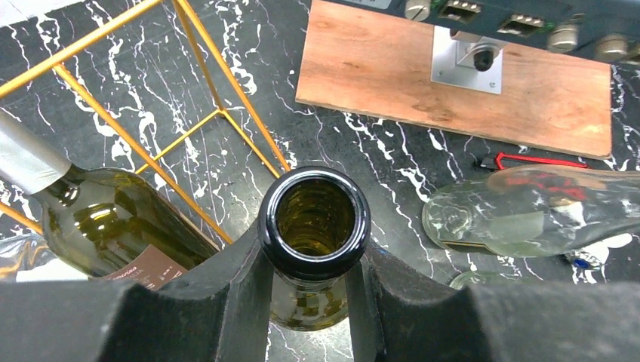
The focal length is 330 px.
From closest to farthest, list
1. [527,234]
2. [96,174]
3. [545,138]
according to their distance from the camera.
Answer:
[96,174] → [527,234] → [545,138]

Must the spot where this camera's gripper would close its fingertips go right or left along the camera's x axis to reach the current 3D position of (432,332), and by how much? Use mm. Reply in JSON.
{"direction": "right", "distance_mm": 20}

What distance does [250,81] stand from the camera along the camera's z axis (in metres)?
0.41

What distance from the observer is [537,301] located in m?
0.03

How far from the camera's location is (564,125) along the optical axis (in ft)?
1.45

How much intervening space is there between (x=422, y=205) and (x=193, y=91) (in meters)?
0.32

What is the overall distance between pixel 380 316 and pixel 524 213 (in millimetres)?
233

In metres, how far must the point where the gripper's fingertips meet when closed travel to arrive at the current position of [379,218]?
0.27

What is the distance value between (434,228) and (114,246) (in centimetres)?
32.5

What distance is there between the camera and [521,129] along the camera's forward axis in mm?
434

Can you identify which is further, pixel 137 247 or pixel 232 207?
pixel 232 207

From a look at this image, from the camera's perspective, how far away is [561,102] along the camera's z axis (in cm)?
44.7

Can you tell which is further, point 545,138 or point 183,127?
point 545,138

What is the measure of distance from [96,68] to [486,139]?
508 mm

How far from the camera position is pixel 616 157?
1.505 ft

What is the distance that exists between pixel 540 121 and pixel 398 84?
20.4 centimetres

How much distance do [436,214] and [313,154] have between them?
16.3 centimetres

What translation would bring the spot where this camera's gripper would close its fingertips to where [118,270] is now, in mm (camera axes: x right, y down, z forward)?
(-129, 40, 68)

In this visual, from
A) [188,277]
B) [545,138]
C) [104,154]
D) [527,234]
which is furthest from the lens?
[545,138]

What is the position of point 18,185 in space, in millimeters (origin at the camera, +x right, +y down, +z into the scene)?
(-168, 1, 184)

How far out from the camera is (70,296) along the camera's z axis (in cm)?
3.3

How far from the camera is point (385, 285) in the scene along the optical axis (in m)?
0.07

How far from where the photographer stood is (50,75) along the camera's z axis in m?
0.39

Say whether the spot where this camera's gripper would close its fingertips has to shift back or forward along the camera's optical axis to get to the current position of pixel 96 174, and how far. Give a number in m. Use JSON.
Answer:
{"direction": "forward", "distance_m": 0.064}

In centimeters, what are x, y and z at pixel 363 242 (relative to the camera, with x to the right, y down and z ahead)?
(1.4, 1.7, 9.3)

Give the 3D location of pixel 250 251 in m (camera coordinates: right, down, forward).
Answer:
(-0.020, 0.021, 0.100)

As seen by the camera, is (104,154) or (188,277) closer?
(188,277)
